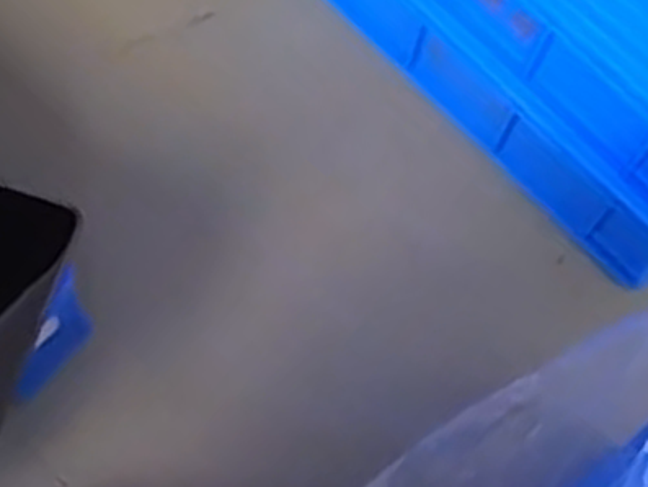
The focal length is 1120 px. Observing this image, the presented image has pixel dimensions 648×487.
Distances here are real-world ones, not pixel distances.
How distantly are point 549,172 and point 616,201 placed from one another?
0.189ft

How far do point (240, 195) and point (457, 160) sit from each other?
16.8 centimetres

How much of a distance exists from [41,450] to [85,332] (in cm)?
8.4

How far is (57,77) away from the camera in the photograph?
82.2 centimetres

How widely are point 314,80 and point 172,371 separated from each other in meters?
0.250

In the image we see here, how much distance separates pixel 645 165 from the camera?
71.1 centimetres

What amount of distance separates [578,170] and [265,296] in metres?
0.236

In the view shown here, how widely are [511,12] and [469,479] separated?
1.038 ft

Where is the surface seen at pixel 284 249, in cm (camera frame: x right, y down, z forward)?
(-2.9, 0.4, 81.2)

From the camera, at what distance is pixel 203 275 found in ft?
2.637

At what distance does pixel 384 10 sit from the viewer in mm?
832

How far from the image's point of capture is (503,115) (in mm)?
802

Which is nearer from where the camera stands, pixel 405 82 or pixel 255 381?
pixel 255 381

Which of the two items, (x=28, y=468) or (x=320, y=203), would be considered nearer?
(x=28, y=468)

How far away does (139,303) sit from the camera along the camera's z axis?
79.2 centimetres

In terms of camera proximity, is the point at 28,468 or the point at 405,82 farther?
the point at 405,82

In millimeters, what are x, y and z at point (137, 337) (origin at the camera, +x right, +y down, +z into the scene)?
(-131, 66, 786)

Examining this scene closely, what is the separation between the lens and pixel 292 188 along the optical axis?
2.703ft

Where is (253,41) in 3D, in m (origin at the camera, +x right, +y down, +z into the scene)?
(-0.055, -0.157, 0.869)

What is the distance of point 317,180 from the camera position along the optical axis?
0.828 meters

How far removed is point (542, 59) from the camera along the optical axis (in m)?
0.730
